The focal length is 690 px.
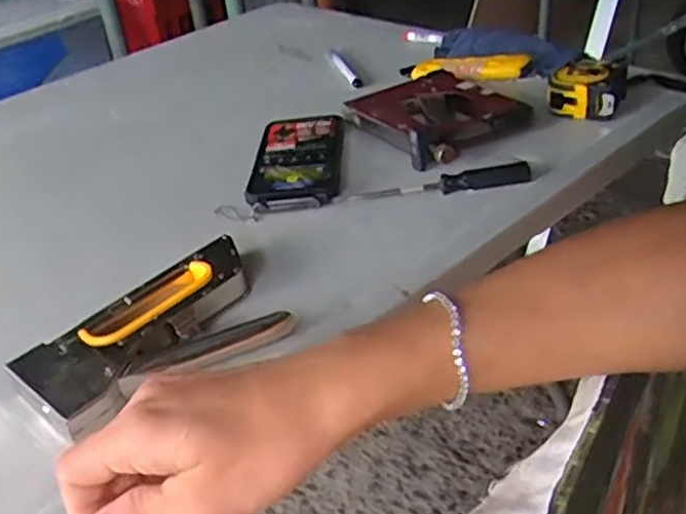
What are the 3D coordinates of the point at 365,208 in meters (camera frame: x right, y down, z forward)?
(0.018, -0.039, 0.558)

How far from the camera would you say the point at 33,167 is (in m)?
0.735

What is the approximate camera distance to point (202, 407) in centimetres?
27.7

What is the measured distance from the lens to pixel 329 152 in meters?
0.636

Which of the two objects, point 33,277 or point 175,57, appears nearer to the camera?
point 33,277

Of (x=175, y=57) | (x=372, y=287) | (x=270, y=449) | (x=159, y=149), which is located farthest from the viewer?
(x=175, y=57)

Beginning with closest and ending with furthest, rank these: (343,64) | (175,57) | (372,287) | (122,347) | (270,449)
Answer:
(270,449) → (122,347) → (372,287) → (343,64) → (175,57)

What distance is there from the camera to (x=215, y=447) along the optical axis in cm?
26.2

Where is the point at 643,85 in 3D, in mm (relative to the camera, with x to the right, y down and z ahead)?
(281, -161, 650)

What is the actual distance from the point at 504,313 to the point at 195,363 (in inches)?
8.28

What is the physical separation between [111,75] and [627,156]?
649 mm

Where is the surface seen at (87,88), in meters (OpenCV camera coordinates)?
(-0.323, -0.213, 0.879)

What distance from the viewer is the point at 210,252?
49.8 centimetres

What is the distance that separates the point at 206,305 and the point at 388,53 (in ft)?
1.816

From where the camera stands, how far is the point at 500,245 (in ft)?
1.791

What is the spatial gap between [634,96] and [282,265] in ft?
1.253

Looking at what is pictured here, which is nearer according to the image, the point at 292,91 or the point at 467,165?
the point at 467,165

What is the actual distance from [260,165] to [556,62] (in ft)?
1.144

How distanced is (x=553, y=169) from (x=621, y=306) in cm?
32.0

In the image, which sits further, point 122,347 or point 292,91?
point 292,91

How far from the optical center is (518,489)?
0.256 meters

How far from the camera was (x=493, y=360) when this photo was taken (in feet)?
0.899

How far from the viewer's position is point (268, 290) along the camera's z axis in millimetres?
480
